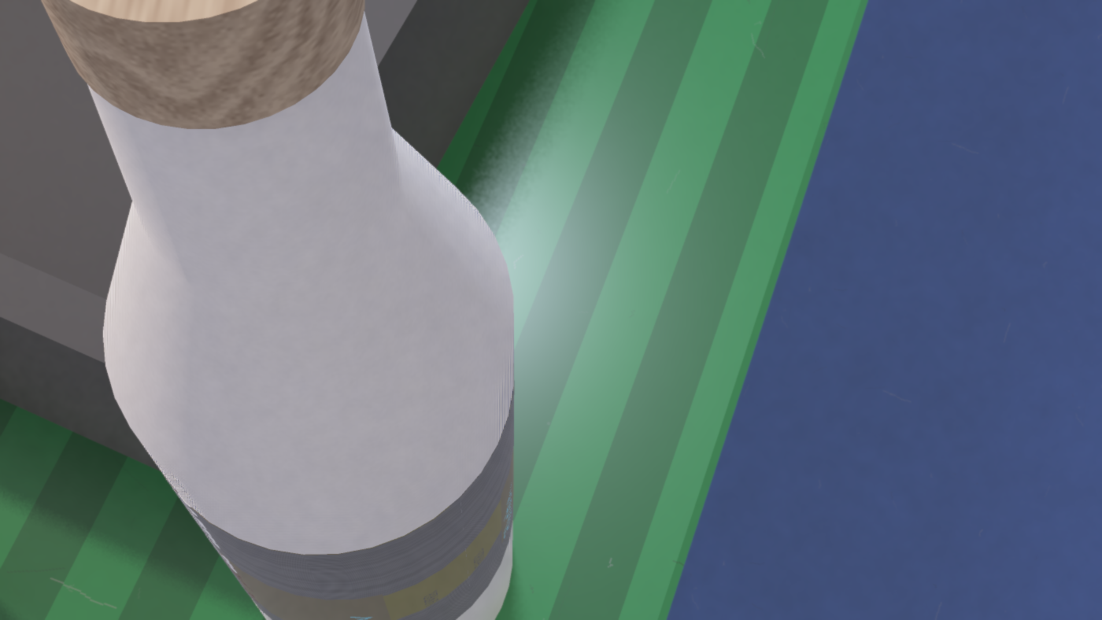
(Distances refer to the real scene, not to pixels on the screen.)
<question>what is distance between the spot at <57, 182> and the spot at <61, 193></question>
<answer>~3 millimeters</answer>
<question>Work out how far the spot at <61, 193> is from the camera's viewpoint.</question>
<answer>~371 millimeters</answer>
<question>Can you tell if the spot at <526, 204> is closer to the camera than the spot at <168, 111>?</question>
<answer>no</answer>
